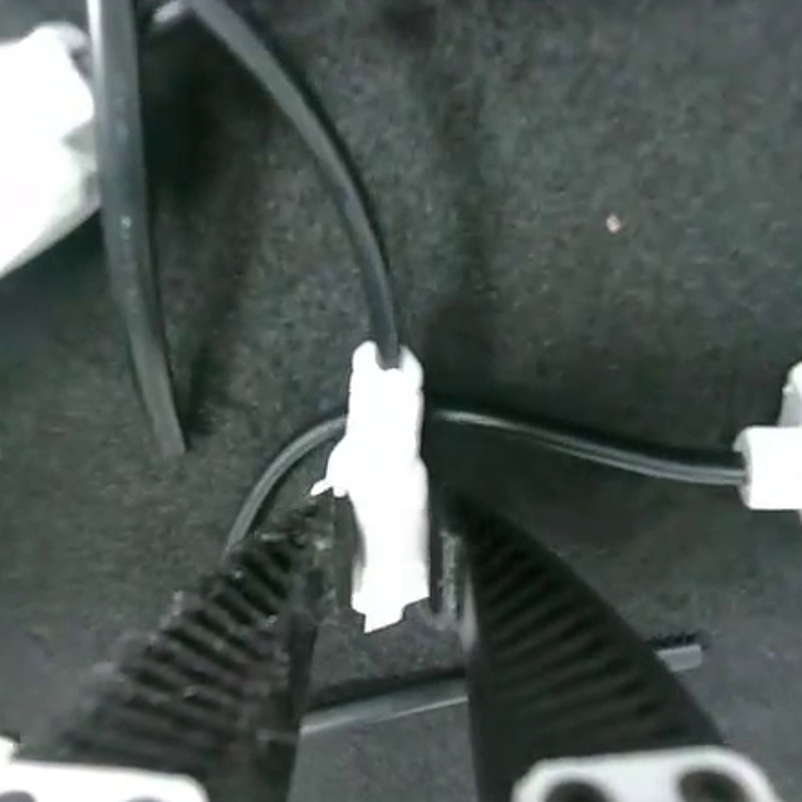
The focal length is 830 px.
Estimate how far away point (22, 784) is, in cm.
7.5
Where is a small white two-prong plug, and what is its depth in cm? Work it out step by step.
Pixel: (389, 476)
Endpoints: (362, 345), (379, 628)
Span in pixels = √((379 - 362)² + (628 - 345)²) = 284 px
True span ≈ 4.2 cm
Depth = focal length × true span / span in pixels = 830 × 4.2 / 284 = 12.3 cm
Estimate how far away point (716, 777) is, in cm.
7.8
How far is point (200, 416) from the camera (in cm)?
12.8
